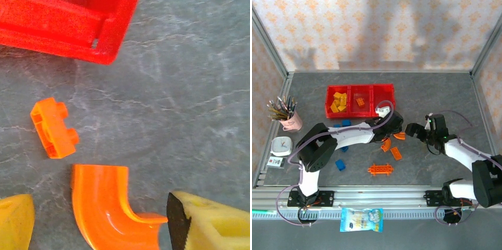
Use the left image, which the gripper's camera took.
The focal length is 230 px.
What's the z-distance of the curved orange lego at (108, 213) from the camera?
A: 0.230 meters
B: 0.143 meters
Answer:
B: 0.143 meters
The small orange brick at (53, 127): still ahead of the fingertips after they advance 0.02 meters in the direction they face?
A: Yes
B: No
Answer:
A: Yes
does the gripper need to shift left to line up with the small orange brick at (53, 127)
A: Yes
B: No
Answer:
A: Yes
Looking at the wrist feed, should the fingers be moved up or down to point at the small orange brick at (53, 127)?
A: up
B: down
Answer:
A: up
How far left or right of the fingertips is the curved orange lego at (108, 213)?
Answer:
Right by 0.006 meters
